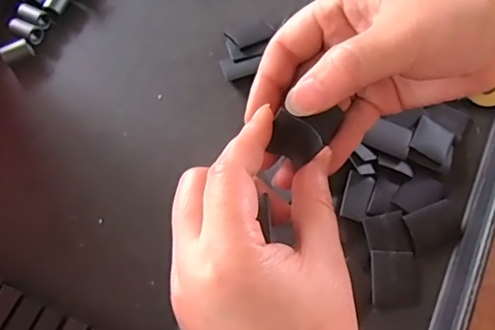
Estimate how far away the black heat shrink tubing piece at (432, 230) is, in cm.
31.6
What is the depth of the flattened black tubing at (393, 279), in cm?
30.3
